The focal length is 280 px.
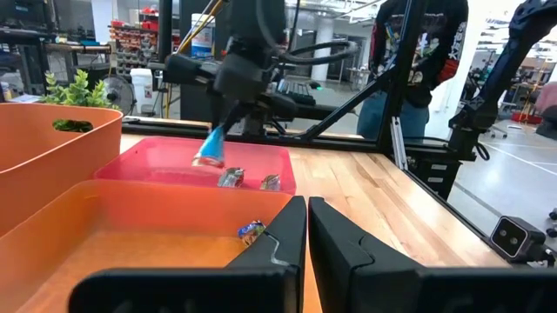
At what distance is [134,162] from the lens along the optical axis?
440 millimetres

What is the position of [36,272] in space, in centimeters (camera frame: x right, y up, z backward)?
(-23.6, -11.0, -27.0)

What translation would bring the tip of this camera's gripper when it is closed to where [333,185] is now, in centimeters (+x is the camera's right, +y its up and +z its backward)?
(9.3, -3.2, -44.3)

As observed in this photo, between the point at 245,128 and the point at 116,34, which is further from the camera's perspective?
the point at 116,34

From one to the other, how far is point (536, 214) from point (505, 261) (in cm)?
236.6

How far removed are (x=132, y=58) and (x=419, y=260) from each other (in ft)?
13.14

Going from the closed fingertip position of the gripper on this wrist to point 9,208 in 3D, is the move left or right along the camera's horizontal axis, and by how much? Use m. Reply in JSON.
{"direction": "left", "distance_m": 0.235}

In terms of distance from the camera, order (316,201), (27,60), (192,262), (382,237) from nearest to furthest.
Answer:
(316,201), (192,262), (382,237), (27,60)

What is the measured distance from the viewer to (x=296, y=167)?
2.021 ft

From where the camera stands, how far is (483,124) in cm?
72.4

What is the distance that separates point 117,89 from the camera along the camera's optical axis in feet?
10.41

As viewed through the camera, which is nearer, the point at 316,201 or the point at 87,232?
the point at 316,201

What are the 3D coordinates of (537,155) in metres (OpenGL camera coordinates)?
(3.068, 0.050, -3.334)

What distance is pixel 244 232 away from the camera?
1.155 feet

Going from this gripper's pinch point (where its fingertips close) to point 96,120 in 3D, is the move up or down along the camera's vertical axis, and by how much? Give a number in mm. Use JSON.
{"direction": "up", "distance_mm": 79}

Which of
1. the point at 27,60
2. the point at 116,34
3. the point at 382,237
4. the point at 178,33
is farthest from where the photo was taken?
the point at 116,34

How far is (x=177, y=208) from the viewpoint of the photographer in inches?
13.89

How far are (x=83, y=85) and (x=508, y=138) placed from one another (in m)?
4.83

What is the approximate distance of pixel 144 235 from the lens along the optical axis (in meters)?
0.35

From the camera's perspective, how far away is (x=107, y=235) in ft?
1.14

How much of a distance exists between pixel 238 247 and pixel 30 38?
346.4 centimetres

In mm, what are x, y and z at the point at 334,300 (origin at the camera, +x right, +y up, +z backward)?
(14, -36, -71)

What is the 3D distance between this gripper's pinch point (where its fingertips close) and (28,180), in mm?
270

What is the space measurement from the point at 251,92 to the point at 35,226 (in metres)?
0.26

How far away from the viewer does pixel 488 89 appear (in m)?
0.69

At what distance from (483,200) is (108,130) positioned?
2609 millimetres

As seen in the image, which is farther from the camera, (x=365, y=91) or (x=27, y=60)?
(x=27, y=60)
